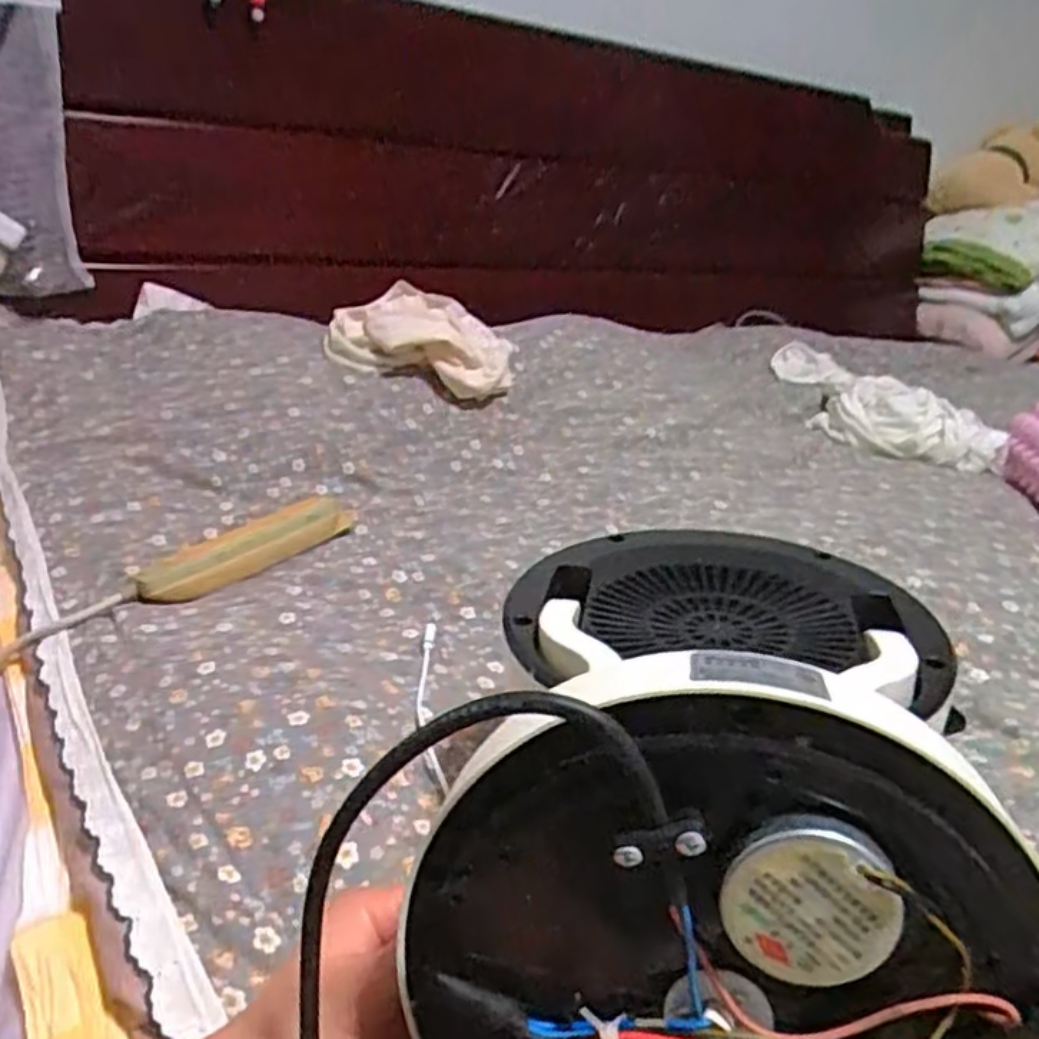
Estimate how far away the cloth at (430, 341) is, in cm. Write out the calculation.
Edges: (333, 314), (512, 370)
True span ≈ 20.9 cm
Span in pixels = √((512 - 333)² + (370 - 314)²) = 188 px
Focal length ≈ 860 px
Distance from the camera = focal length × true span / span in pixels = 860 × 20.9 / 188 = 95.6 cm
